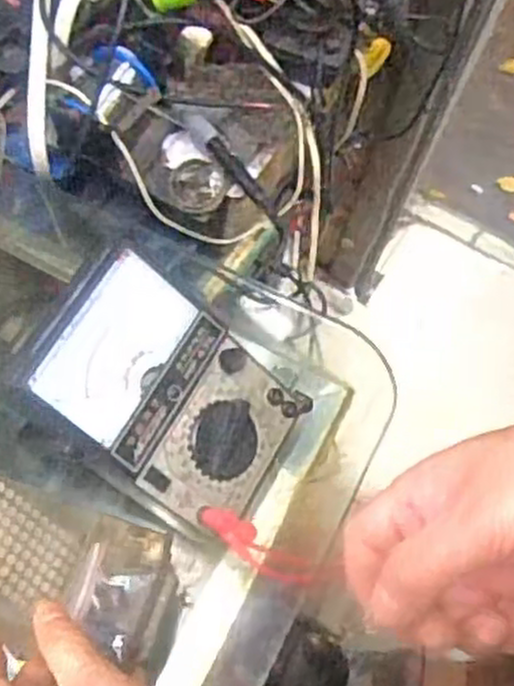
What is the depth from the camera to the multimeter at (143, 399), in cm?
47.0
